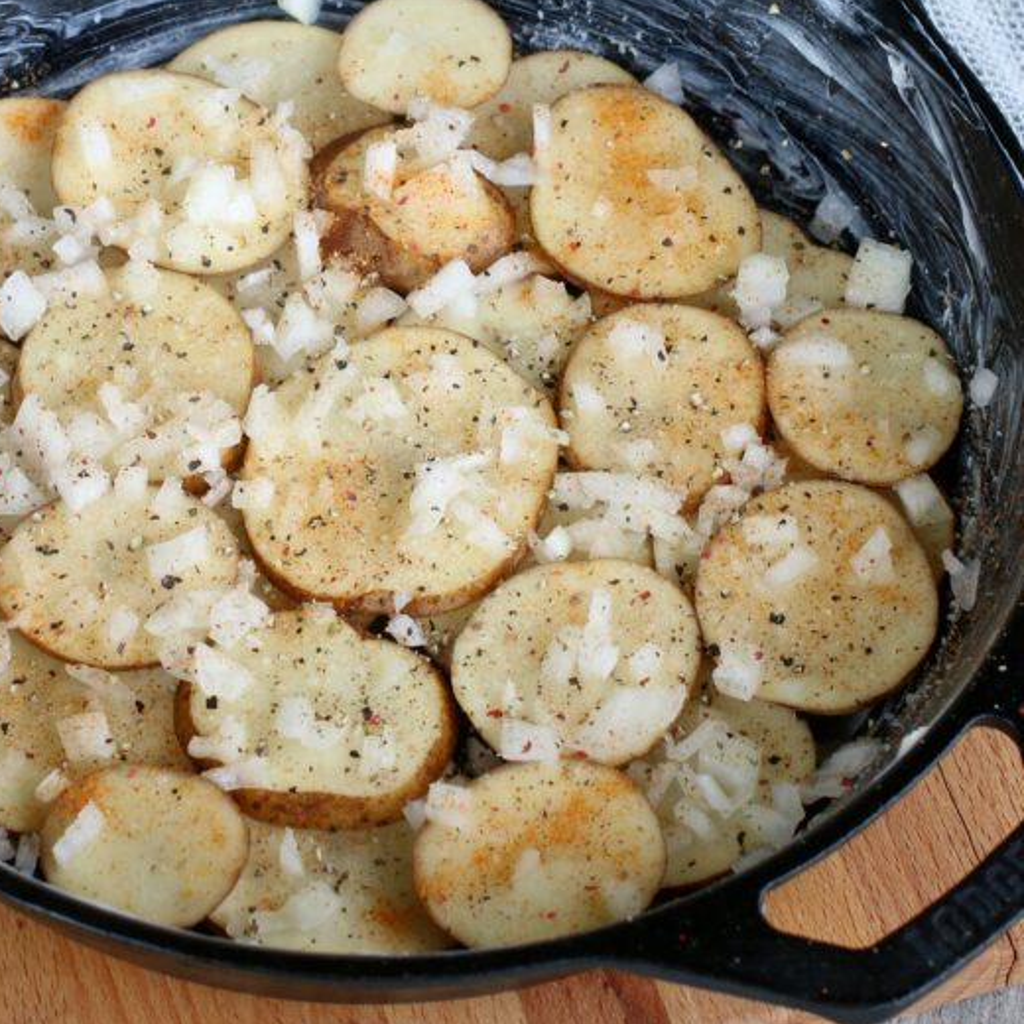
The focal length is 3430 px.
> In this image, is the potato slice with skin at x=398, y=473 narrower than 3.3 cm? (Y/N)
N
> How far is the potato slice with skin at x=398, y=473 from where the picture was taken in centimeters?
72.8 cm
